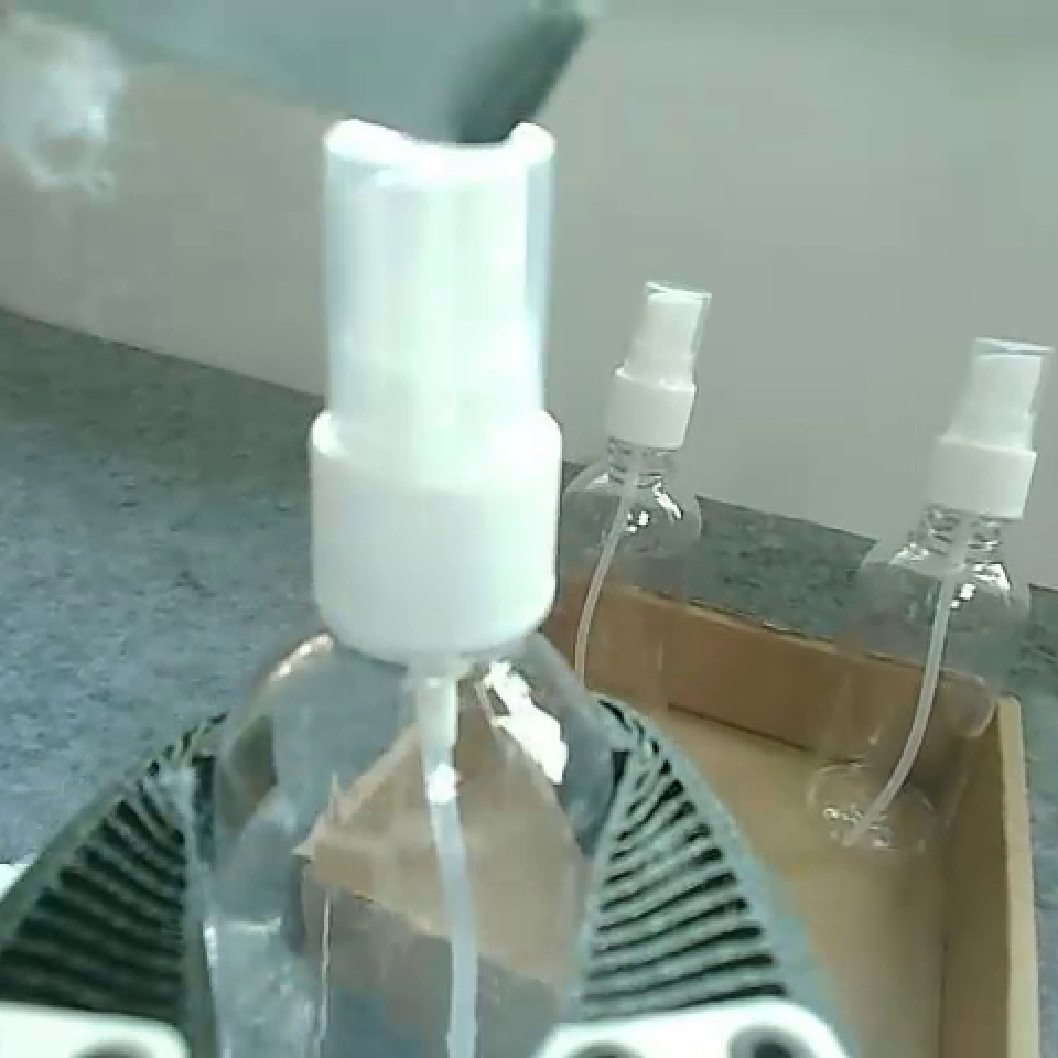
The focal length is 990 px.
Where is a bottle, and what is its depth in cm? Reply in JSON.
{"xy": [937, 622], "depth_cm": 25.6}
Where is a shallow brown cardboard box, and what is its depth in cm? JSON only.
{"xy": [929, 948], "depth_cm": 26.0}
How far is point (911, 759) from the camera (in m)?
0.268
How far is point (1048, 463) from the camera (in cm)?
40.7
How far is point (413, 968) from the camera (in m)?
0.096
